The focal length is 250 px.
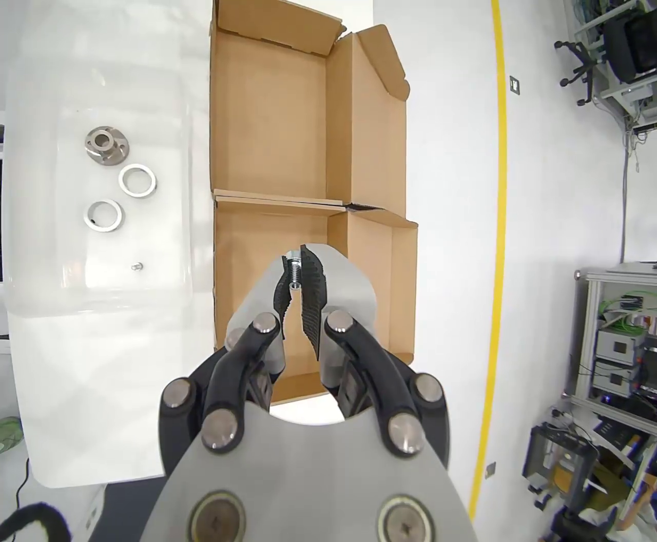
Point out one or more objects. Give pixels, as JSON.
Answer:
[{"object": "small silver bolt", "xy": [294, 273]}]

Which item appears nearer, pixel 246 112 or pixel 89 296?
pixel 89 296

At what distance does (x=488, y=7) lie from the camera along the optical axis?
159.1 cm

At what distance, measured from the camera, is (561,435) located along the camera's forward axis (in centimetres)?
179.2

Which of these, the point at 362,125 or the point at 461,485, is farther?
the point at 461,485

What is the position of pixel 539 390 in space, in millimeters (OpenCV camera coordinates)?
(1889, 1077, 1939)

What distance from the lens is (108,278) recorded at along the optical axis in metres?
0.360

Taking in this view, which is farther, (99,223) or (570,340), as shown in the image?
(570,340)

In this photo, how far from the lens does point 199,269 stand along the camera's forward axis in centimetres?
40.5

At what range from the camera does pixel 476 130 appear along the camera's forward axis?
156.6 centimetres

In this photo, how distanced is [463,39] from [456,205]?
1116 mm

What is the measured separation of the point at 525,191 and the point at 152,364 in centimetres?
239.9

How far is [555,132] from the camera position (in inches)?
74.21

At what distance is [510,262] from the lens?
1729mm

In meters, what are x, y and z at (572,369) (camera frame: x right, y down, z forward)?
(2.393, 0.999, 2.105)

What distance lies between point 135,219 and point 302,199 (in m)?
0.252

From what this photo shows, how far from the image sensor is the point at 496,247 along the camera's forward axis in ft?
5.480

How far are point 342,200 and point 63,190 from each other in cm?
41.4
